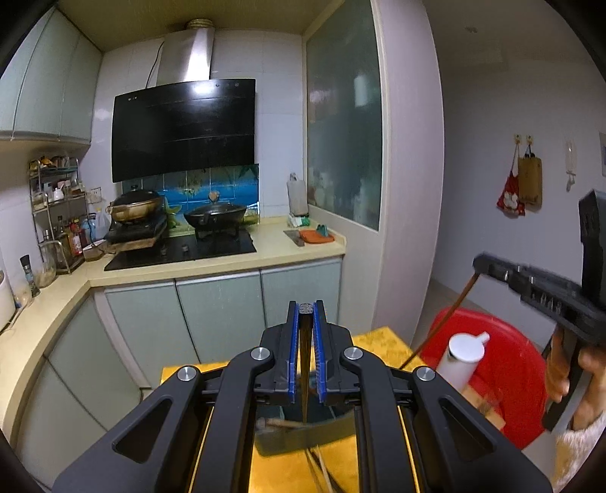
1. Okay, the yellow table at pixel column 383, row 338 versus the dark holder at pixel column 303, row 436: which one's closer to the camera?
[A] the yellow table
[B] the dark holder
B
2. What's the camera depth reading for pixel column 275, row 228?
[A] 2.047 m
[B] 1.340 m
B
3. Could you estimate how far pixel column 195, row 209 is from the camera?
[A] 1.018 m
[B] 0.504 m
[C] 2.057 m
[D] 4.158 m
A
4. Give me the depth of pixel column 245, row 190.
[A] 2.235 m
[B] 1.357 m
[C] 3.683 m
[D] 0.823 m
B
